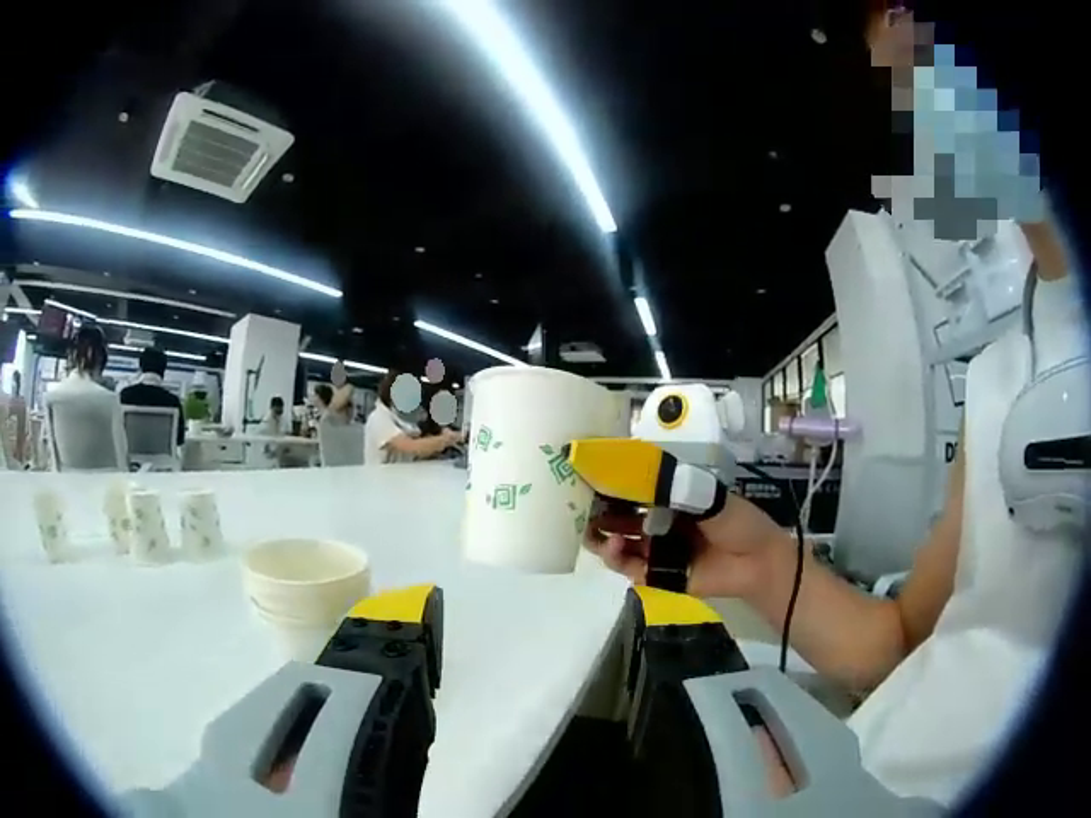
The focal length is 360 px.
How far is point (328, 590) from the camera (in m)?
0.13
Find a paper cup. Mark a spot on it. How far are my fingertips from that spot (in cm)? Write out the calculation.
Where the fingertips would meet: at (535, 566), depth ≈ 12.4 cm
Paper cup: at (529, 503), depth ≈ 14.4 cm
Forward = object depth − fingertip depth = 14.4 − 12.4 = 2.0 cm
Right of the fingertips ≈ -0.3 cm
Down from the fingertips ≈ -1.9 cm
Total distance = √(forward² + right² + down²) = √(2.0² + (-0.3)² + (-1.9)²) = 2.8 cm
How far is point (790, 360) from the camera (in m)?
5.03
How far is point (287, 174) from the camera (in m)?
1.68
